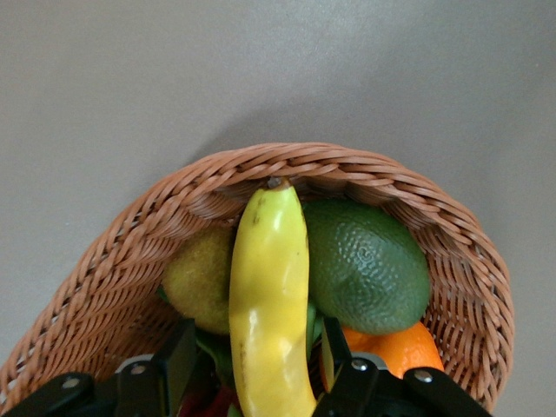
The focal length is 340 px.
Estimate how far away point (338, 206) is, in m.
0.173
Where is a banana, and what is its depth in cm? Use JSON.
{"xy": [269, 278], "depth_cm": 14.4}
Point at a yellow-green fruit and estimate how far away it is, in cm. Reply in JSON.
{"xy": [195, 280], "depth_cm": 17.9}
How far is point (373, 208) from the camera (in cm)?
17.2
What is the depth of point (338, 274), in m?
0.164
